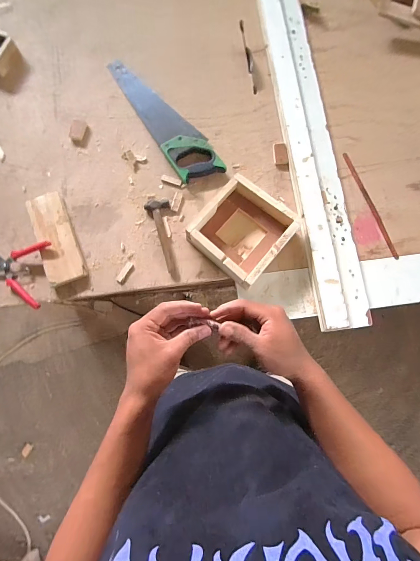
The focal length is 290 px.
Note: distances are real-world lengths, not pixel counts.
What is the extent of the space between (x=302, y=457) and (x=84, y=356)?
50.96 inches

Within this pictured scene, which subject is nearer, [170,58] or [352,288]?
[352,288]

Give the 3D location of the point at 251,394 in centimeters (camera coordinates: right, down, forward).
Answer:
(6.2, 17.0, 43.9)

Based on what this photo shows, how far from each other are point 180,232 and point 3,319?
115.2 cm

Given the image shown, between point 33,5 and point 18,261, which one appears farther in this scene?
point 33,5

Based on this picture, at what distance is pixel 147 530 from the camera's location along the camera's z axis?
9.99 inches

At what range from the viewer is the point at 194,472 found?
33.0 centimetres

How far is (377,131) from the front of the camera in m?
0.792

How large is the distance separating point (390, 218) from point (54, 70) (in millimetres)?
973

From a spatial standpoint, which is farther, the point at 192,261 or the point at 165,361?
the point at 192,261

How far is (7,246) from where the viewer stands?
27.68 inches

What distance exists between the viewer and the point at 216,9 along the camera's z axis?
34.27 inches

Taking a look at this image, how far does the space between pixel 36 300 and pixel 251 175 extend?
1.990 feet

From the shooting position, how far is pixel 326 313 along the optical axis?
0.671 metres

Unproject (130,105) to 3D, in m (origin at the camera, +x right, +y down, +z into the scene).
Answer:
(-0.214, -0.469, 0.793)

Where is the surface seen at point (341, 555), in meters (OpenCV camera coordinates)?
(0.095, 0.198, 0.212)

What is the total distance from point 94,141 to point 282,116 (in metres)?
0.491

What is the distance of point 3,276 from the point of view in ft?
2.291

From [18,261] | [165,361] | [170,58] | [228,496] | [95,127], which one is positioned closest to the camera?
[228,496]

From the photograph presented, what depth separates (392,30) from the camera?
2.686 ft

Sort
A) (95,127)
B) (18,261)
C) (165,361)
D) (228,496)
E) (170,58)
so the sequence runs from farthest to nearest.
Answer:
(170,58), (95,127), (18,261), (165,361), (228,496)

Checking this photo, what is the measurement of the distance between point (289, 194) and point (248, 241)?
0.169 m

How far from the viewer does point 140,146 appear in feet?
2.506
